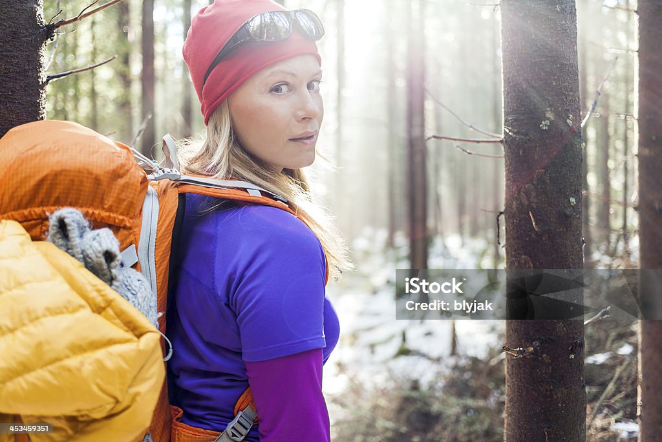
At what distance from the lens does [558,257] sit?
241 centimetres

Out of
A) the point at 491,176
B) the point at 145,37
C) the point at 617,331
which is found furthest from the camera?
the point at 491,176

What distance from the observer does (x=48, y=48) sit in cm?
548

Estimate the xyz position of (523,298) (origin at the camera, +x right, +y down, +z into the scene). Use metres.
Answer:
(1.01, 0.41, 2.50)

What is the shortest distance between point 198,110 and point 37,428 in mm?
15732

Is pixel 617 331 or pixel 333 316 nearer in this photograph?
pixel 333 316

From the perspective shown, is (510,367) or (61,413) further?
(510,367)

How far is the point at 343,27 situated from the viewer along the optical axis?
19.1m

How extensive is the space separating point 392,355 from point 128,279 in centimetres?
845

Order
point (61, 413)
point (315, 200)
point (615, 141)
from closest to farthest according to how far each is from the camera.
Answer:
point (61, 413) < point (315, 200) < point (615, 141)

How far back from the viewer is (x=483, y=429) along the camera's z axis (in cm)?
575

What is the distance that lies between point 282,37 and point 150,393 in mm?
1373

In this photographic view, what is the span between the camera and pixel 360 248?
27656 mm

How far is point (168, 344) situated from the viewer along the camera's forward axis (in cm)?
170

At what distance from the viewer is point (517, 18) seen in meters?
2.43

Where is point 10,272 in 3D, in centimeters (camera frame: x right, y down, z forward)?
(-79, 13, 117)

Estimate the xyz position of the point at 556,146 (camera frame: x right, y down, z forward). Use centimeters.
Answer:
(113, -37, 238)

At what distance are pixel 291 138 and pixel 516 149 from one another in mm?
1240

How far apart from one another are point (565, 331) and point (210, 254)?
189cm

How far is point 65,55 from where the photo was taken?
7008mm

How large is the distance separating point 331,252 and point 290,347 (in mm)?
613

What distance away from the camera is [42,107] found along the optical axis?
7.04 feet
